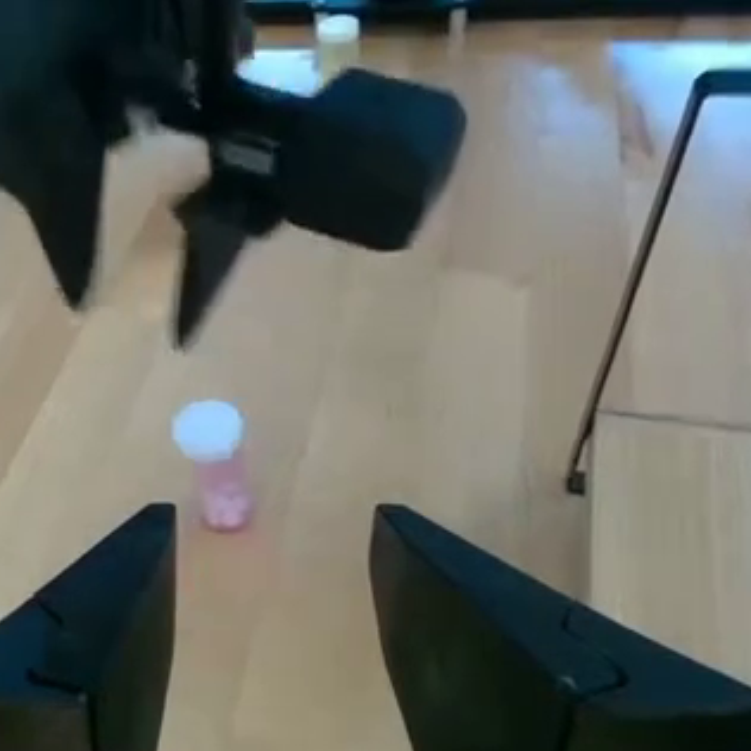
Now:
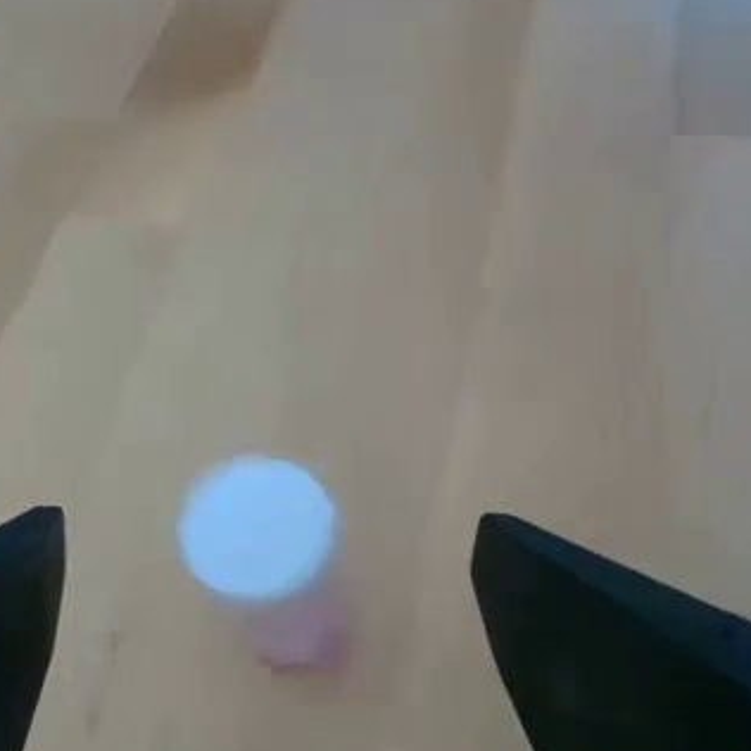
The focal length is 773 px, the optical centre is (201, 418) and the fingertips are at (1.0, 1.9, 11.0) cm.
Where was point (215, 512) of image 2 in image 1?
[188, 420]
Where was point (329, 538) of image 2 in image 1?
[241, 432]
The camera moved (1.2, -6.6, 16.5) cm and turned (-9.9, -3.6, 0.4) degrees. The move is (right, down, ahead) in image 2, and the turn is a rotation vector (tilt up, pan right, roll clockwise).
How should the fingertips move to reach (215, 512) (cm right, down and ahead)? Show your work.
Match in image 1: (188, 420)
Lens distortion: small
Without the rotation = (188, 420) rotated by (9.9, 3.6, -0.4) degrees = (236, 285)
Parallax in y = 285 - 512 = -227 px
Pixels from centre = 285 - 418 = -133 px
Depth = (focal length * move down - pixels from centre * move ahead) / parallax = (773 * (-6.6) - (-133) * 16.5) / (-227) = (-5101.8 - (-2194.5)) / (-227) = -2907.3 / (-227) = 12.8 cm
Right of the camera = (x - centre x) * depth / focal length = (215 - 201) * 12.8 / 773 = 0.2 cm
Down from the camera = (y - centre y) * depth / focal length = (512 - 418) * 12.8 / 773 = 1.6 cm
Offset = (right, down, depth) - fingertips = (0.2, 1.6, 12.8) - (1.0, 1.9, 11.0) = (-0.8, -0.3, 1.8) cm
Is that point where the fingertips would close? no
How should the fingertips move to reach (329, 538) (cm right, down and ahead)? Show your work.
Match in image 1: (241, 432)
Lens distortion: small
Without the rotation = (241, 432) rotated by (9.9, 3.6, -0.4) degrees = (290, 297)
Parallax in y = 297 - 538 = -241 px
Pixels from centre = 297 - 418 = -121 px
Depth = (focal length * move down - pixels from centre * move ahead) / parallax = (773 * (-6.6) - (-121) * 16.5) / (-241) = (-5101.8 - (-1996.5)) / (-241) = -3105.3 / (-241) = 12.9 cm
Right of the camera = (x - centre x) * depth / focal length = (329 - 201) * 12.9 / 773 = 2.1 cm
Down from the camera = (y - centre y) * depth / focal length = (538 - 418) * 12.9 / 773 = 2.0 cm
Offset = (right, down, depth) - fingertips = (2.1, 2.0, 12.9) - (1.0, 1.9, 11.0) = (1.1, 0.1, 1.9) cm
Is that point where the fingertips would close? no
